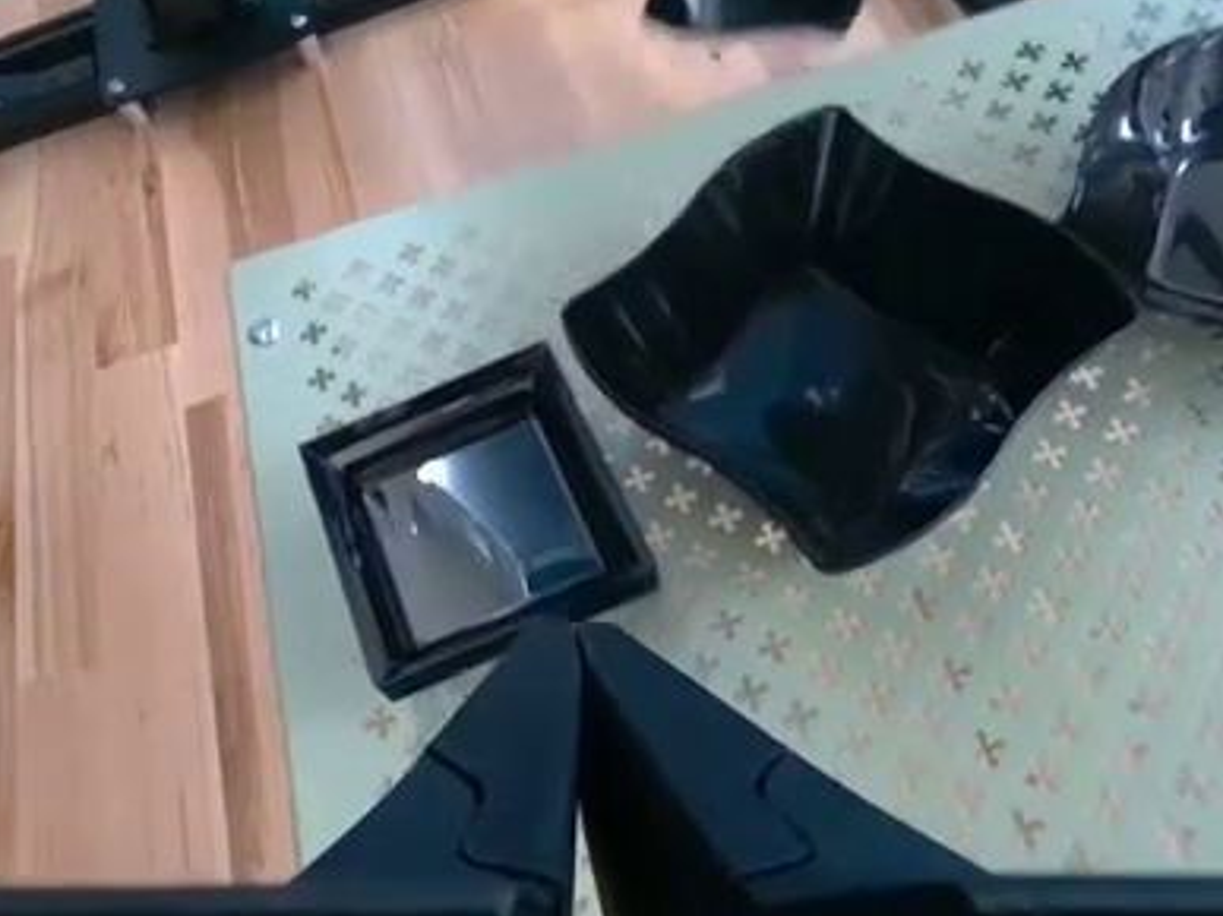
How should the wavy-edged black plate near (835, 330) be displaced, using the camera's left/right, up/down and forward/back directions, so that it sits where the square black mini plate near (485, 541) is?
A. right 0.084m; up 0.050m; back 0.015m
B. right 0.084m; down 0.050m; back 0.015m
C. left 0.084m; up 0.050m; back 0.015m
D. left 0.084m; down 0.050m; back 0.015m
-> D
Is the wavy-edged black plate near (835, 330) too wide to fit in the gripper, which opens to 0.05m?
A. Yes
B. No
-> A
